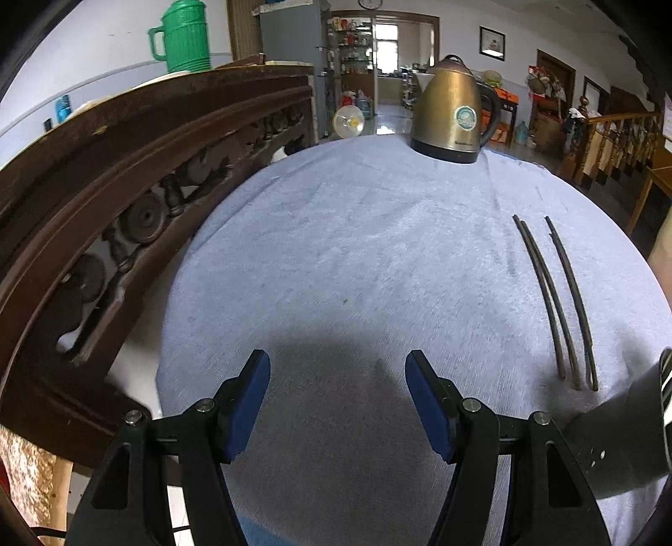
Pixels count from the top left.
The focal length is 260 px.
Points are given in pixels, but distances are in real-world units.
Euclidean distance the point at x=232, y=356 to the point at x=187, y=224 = 8.5 inches
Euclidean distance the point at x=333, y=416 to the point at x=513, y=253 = 10.3 inches
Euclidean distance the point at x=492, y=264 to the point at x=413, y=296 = 4.2 inches
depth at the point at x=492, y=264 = 9.3 inches
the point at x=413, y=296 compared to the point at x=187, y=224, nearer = The point at x=413, y=296
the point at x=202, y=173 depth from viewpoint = 12.0 inches
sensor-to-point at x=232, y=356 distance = 7.2 inches
